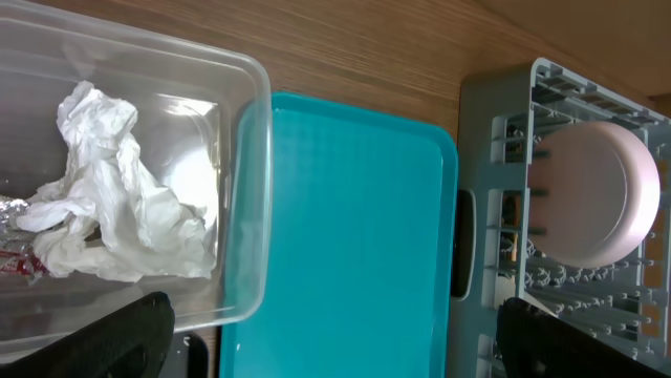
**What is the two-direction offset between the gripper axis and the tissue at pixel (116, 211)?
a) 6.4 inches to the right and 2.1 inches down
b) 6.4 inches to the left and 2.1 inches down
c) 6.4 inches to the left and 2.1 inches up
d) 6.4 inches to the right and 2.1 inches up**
b)

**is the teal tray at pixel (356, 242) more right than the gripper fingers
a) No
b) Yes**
b)

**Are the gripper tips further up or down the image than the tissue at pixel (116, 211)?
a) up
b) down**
b)

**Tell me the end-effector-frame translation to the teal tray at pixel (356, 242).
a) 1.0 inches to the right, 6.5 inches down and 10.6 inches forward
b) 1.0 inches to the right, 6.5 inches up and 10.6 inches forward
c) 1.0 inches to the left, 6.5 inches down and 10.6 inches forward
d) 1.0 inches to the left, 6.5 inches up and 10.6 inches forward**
a)

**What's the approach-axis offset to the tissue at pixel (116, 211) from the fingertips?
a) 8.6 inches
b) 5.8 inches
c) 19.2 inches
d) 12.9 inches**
b)

